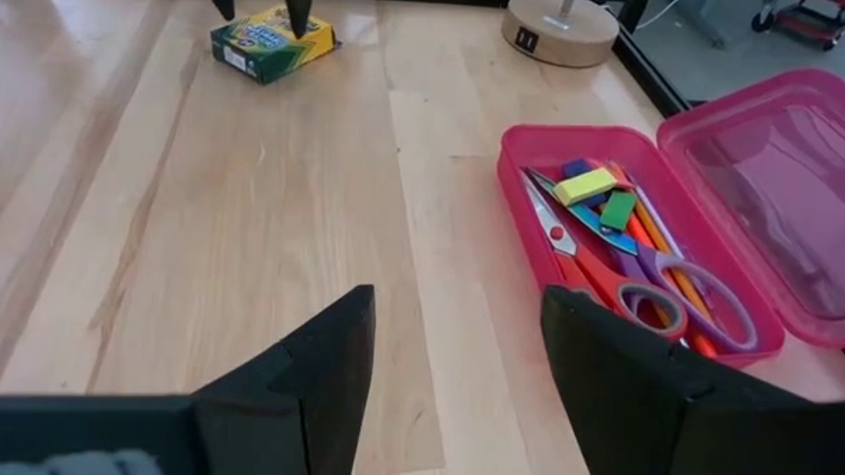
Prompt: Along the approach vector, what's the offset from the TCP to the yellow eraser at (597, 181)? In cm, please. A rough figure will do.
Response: 27 centimetres

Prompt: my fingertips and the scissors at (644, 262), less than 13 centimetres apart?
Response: nope

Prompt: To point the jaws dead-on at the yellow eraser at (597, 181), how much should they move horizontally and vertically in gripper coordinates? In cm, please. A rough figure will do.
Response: right by 14 centimetres, down by 4 centimetres

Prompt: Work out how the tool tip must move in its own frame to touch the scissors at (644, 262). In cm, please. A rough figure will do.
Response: right by 16 centimetres, down by 8 centimetres, forward by 20 centimetres

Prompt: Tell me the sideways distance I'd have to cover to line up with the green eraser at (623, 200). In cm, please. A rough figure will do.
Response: right by 16 centimetres

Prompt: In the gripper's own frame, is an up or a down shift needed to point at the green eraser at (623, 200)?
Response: down

